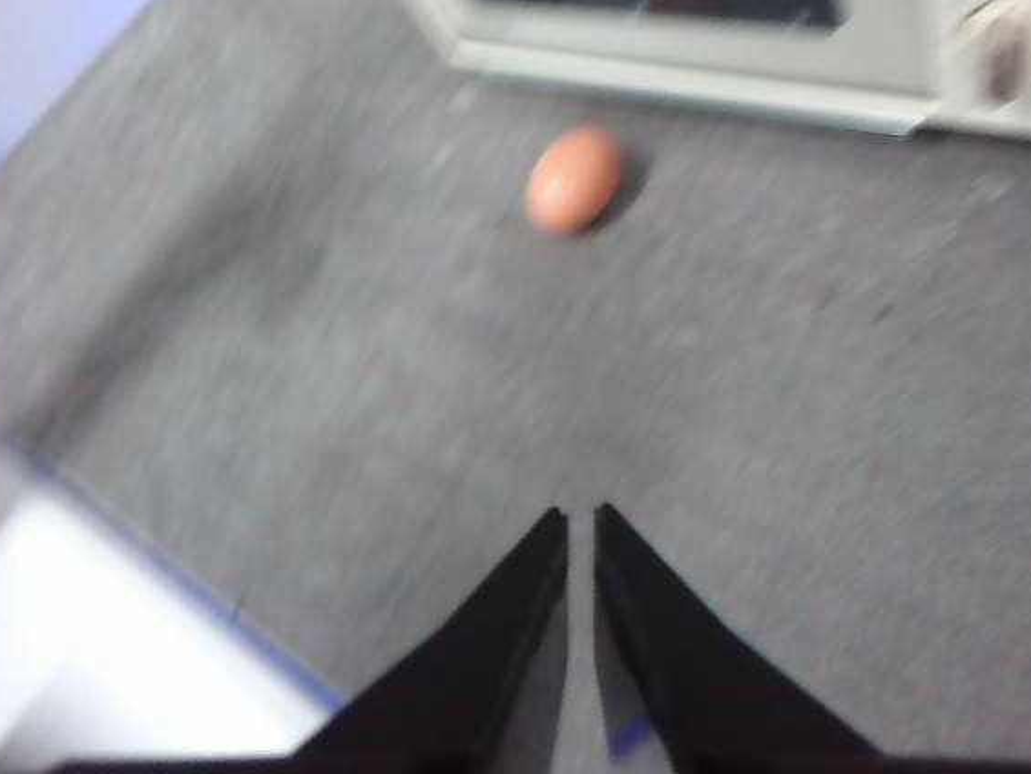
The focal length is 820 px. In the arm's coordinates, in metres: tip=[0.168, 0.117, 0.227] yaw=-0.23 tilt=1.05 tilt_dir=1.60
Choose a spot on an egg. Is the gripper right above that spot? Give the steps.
Egg: at (575, 176)
Spot straight below the gripper: (823, 751)
Error right in the picture ≈ -0.072 m
Error up in the picture ≈ 0.259 m
Picture right, in the arm's axes = (cos(yaw), sin(yaw)) = (cos(-0.23), sin(-0.23)) = (0.974, -0.228)
Picture up, in the arm's axes = (-sin(yaw), cos(yaw)) = (0.228, 0.974)
Move = error right × picture right + error up × picture up = -0.072 × (0.974, -0.228) + 0.259 × (0.228, 0.974) = (-0.011, 0.269) m
New position = tip + move = (0.168, 0.117) + (-0.011, 0.269) = (0.157, 0.386) m
Distance to move = √((-0.011)² + 0.269²) = 0.269 m
Lined up (within 0.02 m)? 0.269 ≥ 0.02, so no
